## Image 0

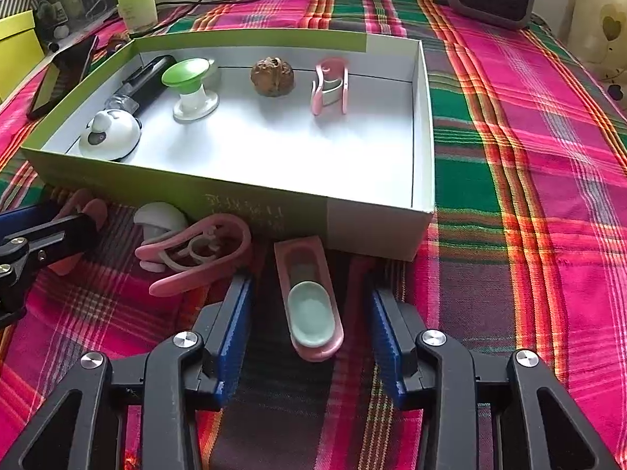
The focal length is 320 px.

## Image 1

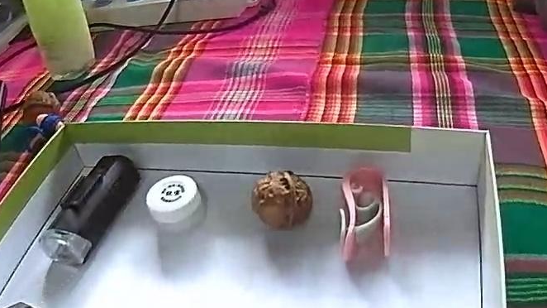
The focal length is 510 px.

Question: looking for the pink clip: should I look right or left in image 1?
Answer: Right

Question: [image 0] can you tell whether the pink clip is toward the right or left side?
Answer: Left

